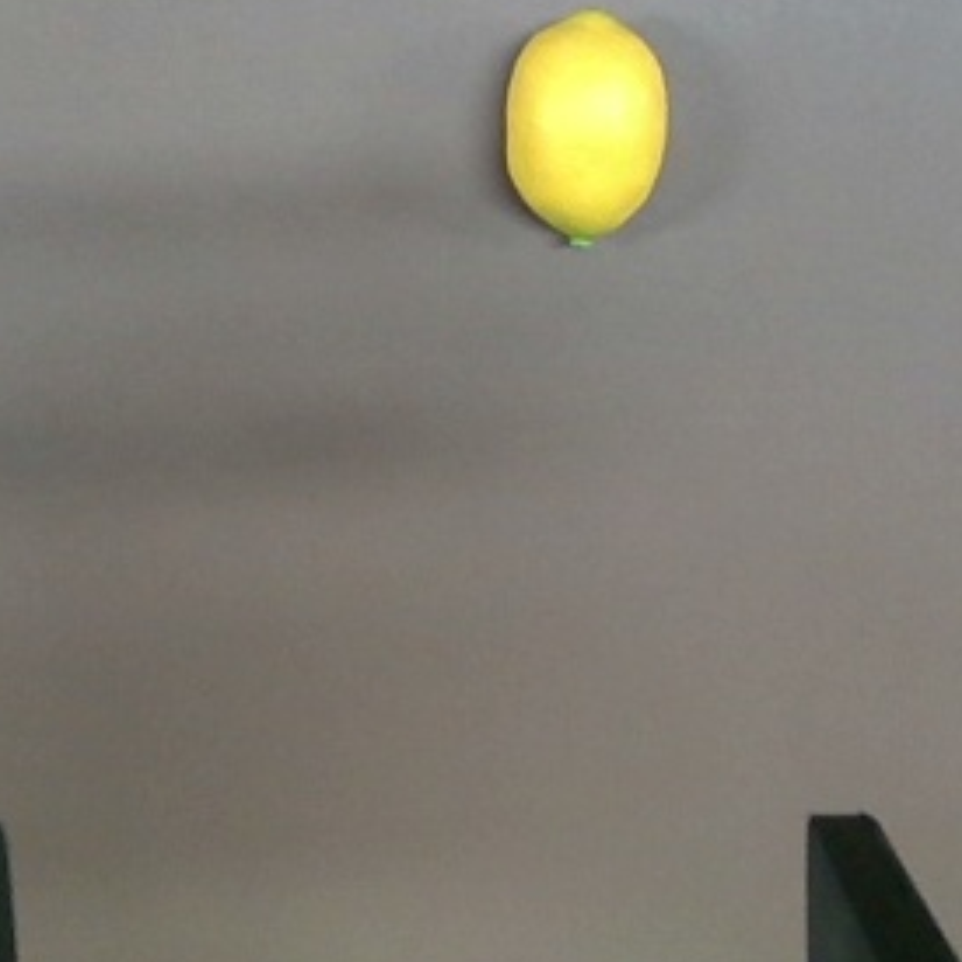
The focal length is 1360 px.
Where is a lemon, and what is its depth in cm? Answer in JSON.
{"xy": [589, 113], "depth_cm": 50.4}
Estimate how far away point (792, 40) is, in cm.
55.0
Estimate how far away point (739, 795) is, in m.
0.638
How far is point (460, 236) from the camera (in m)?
0.575
